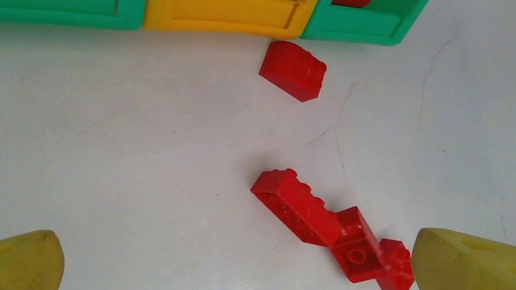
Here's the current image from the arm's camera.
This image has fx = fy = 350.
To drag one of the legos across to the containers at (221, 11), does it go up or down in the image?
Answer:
up
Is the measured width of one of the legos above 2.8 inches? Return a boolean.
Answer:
false
